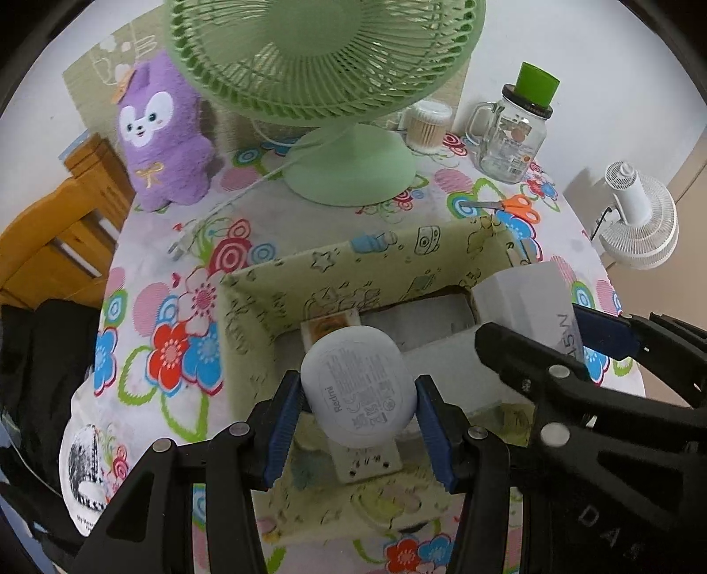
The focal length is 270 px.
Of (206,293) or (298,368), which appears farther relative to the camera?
(206,293)

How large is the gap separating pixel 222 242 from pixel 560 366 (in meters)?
0.313

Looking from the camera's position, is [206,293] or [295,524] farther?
[206,293]

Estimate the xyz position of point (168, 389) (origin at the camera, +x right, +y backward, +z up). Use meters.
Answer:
(-0.182, -0.209, -0.079)

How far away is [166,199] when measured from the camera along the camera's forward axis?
0.944 feet

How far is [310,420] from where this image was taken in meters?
0.192

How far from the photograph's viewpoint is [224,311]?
0.454 ft

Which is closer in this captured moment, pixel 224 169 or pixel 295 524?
pixel 295 524

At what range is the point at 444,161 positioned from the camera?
34.2 cm

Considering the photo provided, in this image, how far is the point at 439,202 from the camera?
0.305 metres

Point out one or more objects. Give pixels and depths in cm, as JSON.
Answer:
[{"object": "earbud case", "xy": [359, 384], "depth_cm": 10.6}]

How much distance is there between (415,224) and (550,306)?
0.214 metres

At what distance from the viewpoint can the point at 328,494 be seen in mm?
147

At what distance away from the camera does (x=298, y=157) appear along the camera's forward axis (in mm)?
300

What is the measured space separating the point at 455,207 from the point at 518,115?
16.1 cm

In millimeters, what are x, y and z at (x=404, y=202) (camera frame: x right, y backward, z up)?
(57, -302, 126)

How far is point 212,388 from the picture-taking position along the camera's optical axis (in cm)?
21.3

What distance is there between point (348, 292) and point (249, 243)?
0.154 metres
